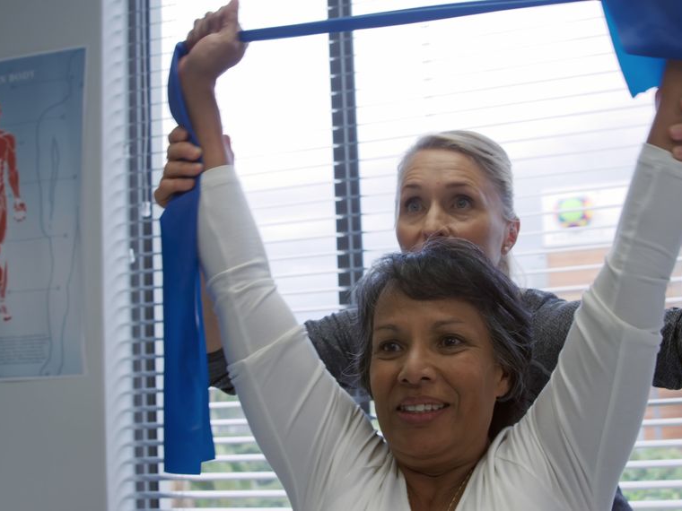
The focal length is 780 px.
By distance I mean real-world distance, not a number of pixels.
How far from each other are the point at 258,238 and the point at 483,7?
0.38 metres

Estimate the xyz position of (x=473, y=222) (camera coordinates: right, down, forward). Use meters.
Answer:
(0.22, -0.06, 1.32)

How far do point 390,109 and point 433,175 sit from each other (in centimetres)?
108

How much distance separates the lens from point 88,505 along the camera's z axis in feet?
7.89

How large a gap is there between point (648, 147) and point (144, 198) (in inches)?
80.7

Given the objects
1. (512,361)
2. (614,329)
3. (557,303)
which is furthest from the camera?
(557,303)

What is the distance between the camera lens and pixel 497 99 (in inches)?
88.7

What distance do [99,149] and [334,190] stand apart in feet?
2.44

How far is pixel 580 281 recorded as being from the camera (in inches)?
86.3

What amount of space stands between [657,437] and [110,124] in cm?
192

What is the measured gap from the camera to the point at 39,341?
2496mm

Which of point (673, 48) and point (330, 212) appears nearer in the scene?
point (673, 48)

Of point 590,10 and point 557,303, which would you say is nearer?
point 557,303

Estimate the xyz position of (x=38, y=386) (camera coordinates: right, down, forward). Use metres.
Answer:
(-0.93, 0.41, 2.48)

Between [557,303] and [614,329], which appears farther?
[557,303]

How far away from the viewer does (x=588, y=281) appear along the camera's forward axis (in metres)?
2.19

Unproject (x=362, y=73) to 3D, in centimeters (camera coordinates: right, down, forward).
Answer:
(6, -56, 239)

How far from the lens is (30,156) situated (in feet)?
8.37

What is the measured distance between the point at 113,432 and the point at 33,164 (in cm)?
88

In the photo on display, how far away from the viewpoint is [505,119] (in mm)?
2246

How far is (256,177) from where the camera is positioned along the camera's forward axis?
253 cm

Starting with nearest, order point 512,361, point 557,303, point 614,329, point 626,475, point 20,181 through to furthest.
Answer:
1. point 614,329
2. point 512,361
3. point 557,303
4. point 626,475
5. point 20,181

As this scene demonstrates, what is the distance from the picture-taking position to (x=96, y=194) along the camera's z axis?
249cm
